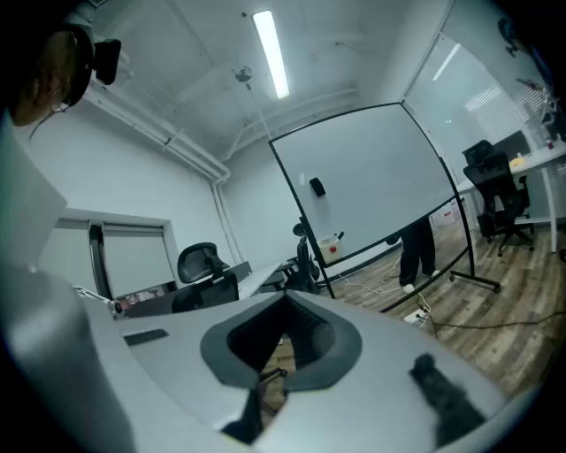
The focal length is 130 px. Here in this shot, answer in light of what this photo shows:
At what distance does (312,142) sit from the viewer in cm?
77.9

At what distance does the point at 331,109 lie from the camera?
238.8cm

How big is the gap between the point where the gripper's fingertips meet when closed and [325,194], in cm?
72.7

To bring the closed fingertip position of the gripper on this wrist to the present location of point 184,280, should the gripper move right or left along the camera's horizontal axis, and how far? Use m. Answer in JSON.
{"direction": "left", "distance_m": 0.467}

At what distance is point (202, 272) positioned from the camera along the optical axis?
0.607m

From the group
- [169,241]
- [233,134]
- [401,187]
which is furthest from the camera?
[233,134]

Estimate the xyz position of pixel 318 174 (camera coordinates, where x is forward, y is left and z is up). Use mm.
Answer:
(764, -205, 309)

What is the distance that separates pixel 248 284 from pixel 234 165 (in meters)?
2.559

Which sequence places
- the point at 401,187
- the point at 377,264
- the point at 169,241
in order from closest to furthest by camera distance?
the point at 401,187, the point at 169,241, the point at 377,264

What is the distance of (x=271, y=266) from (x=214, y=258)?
1.834 m

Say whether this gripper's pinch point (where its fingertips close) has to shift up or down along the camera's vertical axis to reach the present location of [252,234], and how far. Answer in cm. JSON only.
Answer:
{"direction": "down", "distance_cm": 12.6}

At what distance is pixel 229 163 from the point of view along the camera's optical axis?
2820mm

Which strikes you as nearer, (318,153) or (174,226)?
(318,153)

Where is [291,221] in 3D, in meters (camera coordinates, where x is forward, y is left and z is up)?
(2.539, -0.125, 0.083)

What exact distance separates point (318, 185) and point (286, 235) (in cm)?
186.1

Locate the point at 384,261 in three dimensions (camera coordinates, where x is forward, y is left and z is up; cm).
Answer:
(213.3, -186.8, -66.8)

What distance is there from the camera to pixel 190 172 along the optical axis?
2005mm

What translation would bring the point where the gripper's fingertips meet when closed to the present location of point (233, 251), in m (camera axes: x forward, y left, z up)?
(2.281, 0.947, -0.430)

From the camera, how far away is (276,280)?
1.450 metres

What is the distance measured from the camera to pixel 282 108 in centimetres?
232.7

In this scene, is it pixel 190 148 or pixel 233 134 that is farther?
pixel 233 134

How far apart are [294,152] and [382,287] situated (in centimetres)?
190.6

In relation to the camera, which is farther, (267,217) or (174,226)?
(267,217)

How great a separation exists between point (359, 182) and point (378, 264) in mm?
2150

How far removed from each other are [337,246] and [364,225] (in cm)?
24.1

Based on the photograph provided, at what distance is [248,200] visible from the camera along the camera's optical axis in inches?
105.59

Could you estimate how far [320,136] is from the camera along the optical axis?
0.772 m
